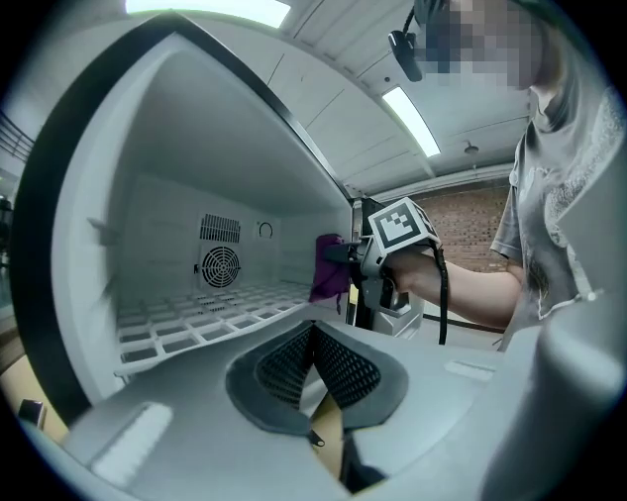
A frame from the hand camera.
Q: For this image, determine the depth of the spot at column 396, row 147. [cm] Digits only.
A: 187
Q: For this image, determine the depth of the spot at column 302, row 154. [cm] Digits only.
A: 15
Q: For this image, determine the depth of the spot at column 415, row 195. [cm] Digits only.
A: 264
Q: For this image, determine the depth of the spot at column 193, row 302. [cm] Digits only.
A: 18
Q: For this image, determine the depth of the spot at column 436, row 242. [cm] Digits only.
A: 16
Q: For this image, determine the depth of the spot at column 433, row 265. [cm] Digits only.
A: 17
